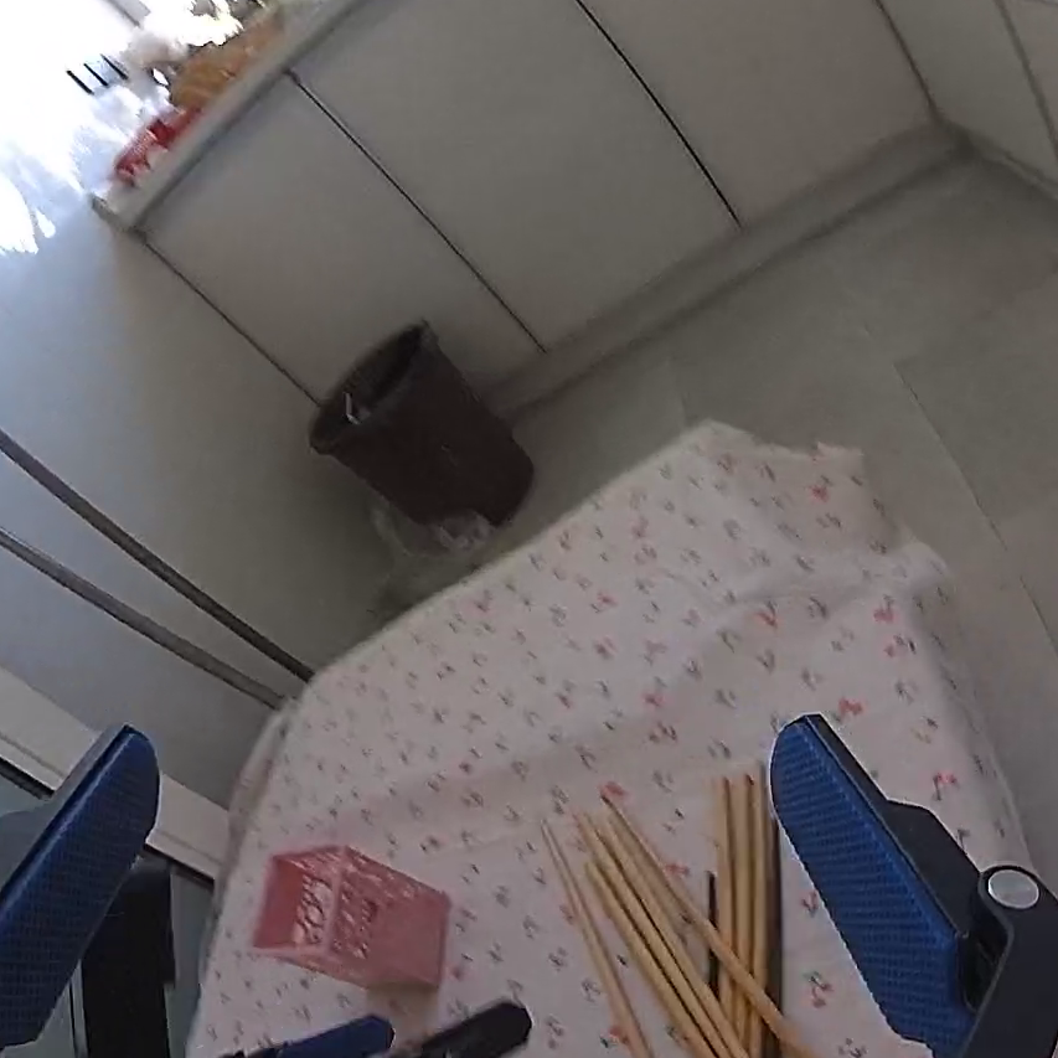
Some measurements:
Prompt: Splitting the photo down the middle, which half would be wrong to throw away if the part of the cherry-print cloth at (739, 586) is needed, left or right?
Response: right

Prompt: Is the right half of the image free of the pink perforated basket at (340, 911)?
Response: yes

Prompt: If the pink perforated basket at (340, 911) were nudged toward the picture's centre line, which way would it travel, right or left?
Response: right

Prompt: If the photo were flipped horizontally, which side would the cherry-print cloth at (739, 586) be on, left or right?
Response: left

